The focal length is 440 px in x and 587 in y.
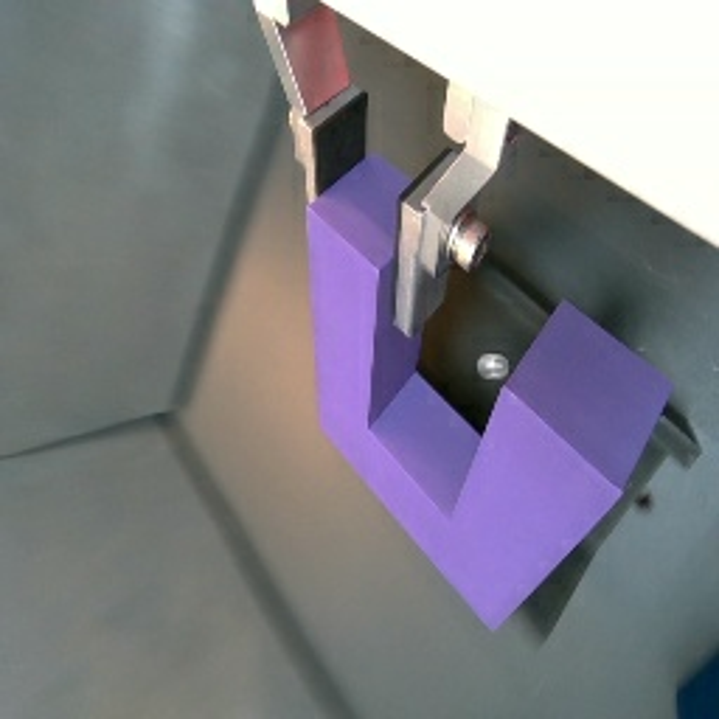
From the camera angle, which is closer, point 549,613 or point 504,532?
point 504,532

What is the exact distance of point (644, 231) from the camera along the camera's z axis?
0.610ft

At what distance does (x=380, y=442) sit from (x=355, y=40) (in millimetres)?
192

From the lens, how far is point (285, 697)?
28.8cm

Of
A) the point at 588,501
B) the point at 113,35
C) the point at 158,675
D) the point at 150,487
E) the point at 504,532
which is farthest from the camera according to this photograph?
the point at 150,487

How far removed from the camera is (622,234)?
7.50 inches

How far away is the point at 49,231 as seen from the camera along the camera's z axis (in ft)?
1.00

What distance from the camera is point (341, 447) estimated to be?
0.637ft

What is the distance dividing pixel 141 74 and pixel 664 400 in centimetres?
30.7

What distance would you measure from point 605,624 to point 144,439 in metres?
0.34

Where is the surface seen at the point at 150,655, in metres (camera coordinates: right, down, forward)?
(-0.139, 0.154, 0.301)

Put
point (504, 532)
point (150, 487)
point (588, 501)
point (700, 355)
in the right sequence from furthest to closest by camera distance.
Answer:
point (150, 487)
point (700, 355)
point (504, 532)
point (588, 501)

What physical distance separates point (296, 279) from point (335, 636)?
180 mm

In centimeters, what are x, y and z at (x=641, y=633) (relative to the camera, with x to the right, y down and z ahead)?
(12.9, 9.2, 19.3)

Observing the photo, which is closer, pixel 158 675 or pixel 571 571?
pixel 571 571

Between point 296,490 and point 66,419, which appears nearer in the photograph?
point 296,490

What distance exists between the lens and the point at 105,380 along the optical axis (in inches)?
13.76

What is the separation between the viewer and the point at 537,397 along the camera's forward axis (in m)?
0.10

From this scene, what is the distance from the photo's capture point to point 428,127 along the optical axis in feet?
0.78

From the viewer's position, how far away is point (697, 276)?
0.18m

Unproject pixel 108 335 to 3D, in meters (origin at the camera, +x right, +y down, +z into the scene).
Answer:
(-0.188, -0.014, 0.337)

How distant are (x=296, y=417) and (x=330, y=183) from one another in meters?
0.18

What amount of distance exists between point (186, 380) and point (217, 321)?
2.14 inches
